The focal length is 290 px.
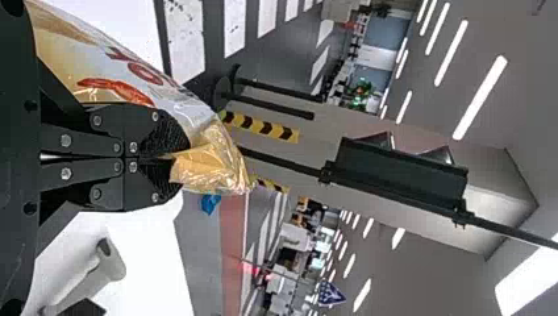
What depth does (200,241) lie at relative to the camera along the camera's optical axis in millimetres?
3221

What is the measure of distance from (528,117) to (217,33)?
2.835 metres

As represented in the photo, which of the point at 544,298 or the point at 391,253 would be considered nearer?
the point at 544,298

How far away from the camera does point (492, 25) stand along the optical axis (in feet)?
12.972

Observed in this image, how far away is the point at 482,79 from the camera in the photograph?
375.7 centimetres

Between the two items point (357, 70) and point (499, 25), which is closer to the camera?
point (499, 25)

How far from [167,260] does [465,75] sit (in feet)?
16.357

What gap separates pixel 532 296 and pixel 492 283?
59.0 cm

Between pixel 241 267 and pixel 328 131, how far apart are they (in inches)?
161.47

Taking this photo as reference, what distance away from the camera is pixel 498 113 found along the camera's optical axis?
3.098 m

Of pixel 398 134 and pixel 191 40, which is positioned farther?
pixel 398 134

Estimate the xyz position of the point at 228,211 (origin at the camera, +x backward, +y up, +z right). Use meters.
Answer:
(-3.842, -0.736, -0.683)

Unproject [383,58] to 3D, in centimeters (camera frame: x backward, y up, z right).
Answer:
(-1333.8, 460.7, 489.9)

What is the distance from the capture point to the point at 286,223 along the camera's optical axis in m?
10.283

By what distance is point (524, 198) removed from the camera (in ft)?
7.124

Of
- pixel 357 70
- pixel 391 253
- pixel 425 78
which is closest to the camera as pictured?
pixel 391 253

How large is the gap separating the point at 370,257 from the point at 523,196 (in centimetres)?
542.3

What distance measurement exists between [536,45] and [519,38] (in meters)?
0.431

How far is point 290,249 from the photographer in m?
11.221

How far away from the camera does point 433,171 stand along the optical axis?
1.575m

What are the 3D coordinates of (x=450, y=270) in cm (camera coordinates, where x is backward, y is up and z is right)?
(-329.3, -132.8, 199.7)

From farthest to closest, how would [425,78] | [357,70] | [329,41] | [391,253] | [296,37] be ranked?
[357,70], [329,41], [425,78], [391,253], [296,37]

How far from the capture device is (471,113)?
3709 mm
